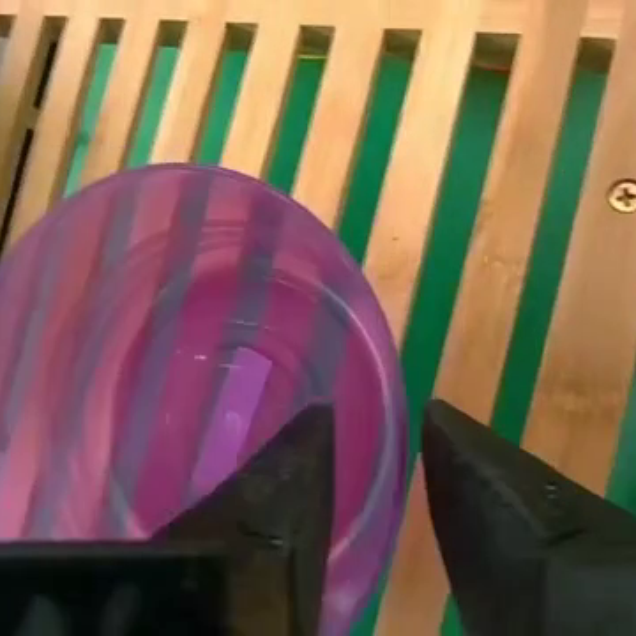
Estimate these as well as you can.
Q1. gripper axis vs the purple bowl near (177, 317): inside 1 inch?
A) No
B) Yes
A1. A

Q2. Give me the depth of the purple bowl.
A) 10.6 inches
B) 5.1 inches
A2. B

